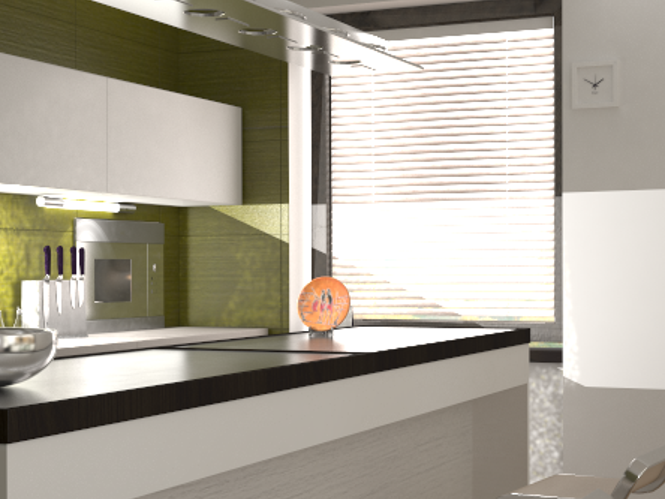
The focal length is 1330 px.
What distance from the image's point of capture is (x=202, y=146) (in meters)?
5.59

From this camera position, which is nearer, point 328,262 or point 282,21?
point 282,21

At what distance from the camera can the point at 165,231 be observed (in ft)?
19.5

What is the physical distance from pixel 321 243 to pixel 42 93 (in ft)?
5.66

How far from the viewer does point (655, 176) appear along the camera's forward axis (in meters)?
5.07

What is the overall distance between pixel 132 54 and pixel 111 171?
3.05 ft

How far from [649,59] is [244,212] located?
74.3 inches

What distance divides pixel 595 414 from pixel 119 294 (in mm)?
2018

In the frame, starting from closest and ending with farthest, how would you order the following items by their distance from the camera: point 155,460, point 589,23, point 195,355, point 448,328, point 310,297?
point 155,460
point 195,355
point 310,297
point 448,328
point 589,23

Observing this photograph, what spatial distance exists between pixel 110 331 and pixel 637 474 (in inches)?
107

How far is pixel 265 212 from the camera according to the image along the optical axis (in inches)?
231

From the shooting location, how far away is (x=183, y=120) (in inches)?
215

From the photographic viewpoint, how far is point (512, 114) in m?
5.62

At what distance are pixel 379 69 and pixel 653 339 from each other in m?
1.62

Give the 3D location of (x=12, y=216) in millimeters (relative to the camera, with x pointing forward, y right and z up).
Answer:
(4959, -1193, 122)

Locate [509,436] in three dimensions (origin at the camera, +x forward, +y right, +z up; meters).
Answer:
(4.73, 0.63, -0.67)

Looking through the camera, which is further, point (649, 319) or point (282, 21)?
point (649, 319)

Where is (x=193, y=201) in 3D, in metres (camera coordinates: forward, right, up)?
(5.59, -0.58, 0.20)

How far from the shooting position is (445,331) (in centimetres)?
455

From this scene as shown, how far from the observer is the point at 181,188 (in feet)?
17.8

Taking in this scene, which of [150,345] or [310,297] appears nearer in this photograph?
[310,297]

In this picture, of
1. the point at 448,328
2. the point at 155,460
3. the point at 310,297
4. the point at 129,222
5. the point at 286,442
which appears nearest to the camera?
the point at 155,460

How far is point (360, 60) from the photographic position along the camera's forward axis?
413 cm
